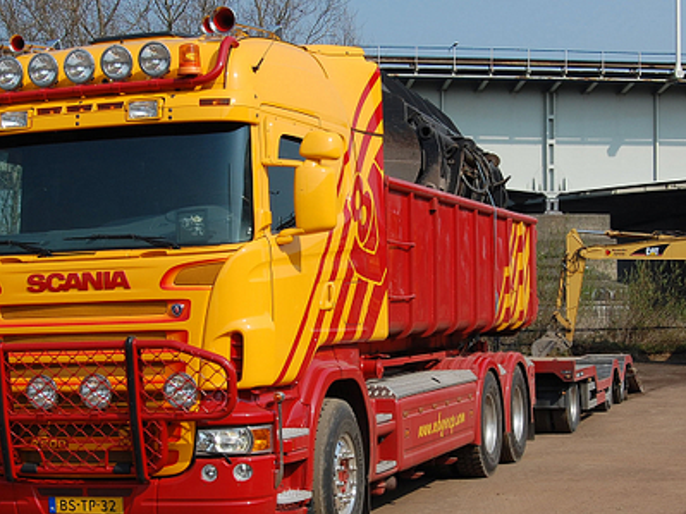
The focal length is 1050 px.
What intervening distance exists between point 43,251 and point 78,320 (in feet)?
1.79

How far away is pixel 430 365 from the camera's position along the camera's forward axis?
11.5 m

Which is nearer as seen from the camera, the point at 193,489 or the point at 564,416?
the point at 193,489

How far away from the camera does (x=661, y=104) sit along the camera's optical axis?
3575cm

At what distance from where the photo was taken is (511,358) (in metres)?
13.1

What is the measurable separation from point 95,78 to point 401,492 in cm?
551

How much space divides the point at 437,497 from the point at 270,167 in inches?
179

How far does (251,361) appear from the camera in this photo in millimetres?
6912

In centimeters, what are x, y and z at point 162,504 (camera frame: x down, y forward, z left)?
(163, 692, 119)

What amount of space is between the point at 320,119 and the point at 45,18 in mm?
17050

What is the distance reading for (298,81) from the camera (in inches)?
319

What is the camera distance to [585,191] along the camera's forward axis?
3581 cm

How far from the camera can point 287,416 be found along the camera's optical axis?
288 inches

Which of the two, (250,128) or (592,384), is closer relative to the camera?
(250,128)

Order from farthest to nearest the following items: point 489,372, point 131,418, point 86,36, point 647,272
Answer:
1. point 647,272
2. point 86,36
3. point 489,372
4. point 131,418

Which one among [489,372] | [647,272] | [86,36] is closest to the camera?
[489,372]

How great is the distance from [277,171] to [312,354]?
138 cm

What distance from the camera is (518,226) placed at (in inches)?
562

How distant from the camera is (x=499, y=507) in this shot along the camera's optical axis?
9.67 metres

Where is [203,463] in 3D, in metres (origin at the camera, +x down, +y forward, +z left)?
(1.35, 6.89, 0.91)

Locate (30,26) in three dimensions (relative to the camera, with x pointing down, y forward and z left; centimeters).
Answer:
(-506, 2360, 688)

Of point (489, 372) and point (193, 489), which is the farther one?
point (489, 372)

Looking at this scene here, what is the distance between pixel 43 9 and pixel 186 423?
18783mm
